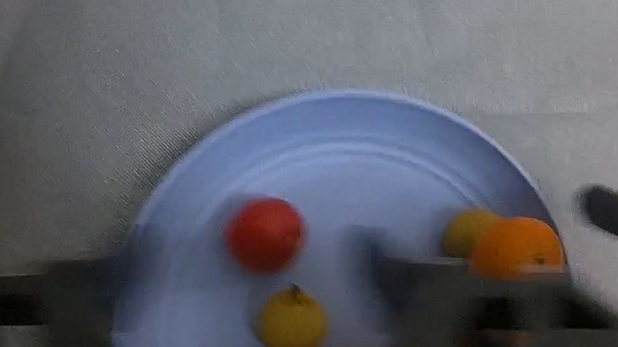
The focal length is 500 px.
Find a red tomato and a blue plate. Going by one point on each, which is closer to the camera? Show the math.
Red tomato: pixel (264, 235), depth ≈ 18.4 cm
Blue plate: pixel (336, 129), depth ≈ 21.2 cm
Comparison: 18.4 < 21.2
Answer: red tomato
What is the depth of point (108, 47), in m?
0.24
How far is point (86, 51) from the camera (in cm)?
24.3
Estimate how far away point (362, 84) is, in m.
0.24
